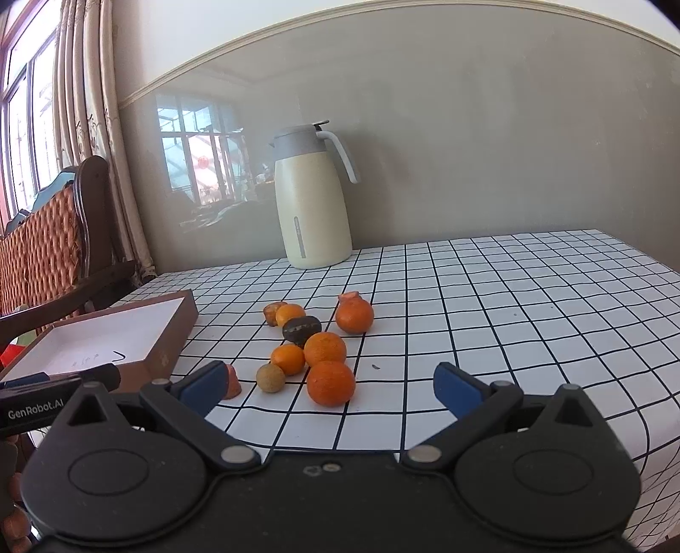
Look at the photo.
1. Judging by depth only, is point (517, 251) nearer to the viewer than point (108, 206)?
Yes.
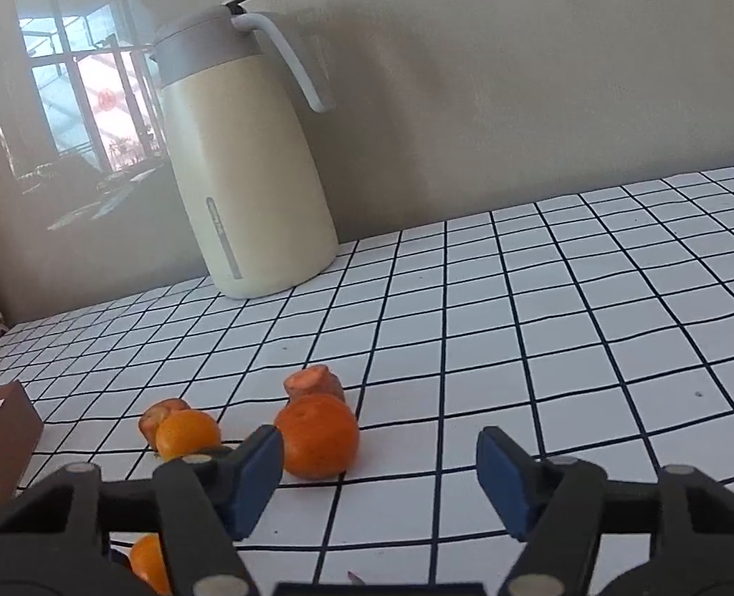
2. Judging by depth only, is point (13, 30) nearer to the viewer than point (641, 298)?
No.
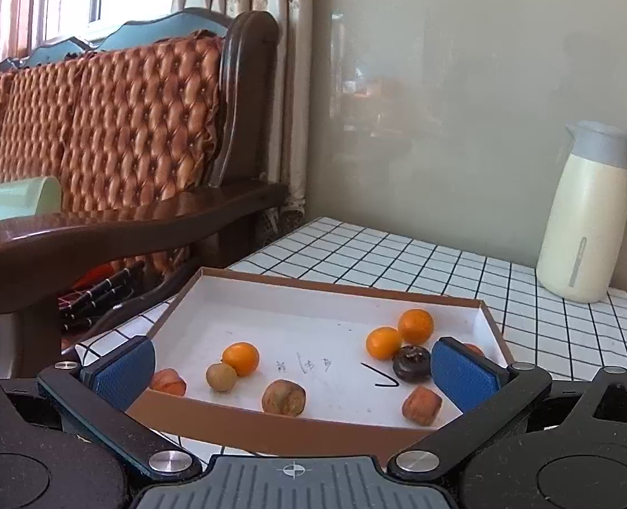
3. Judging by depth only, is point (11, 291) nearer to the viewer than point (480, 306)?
Yes.
